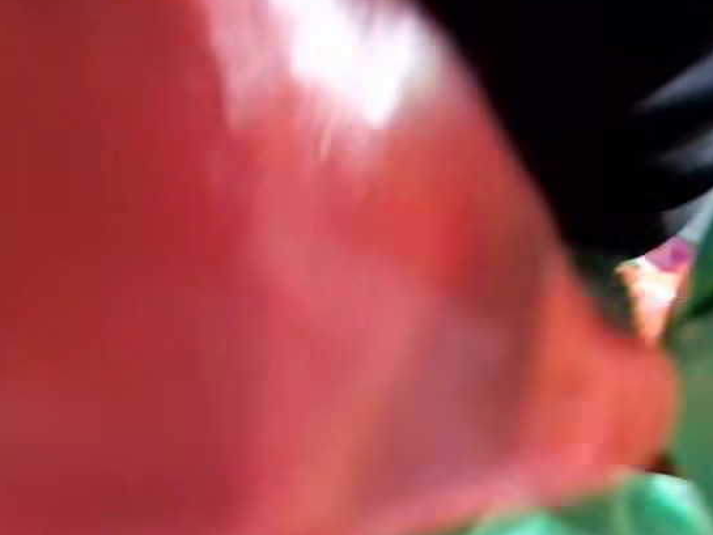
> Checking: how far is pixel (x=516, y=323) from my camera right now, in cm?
6.0 cm
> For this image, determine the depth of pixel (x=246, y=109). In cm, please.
6.0 cm
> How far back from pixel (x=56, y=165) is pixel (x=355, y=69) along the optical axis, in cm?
5.3 cm
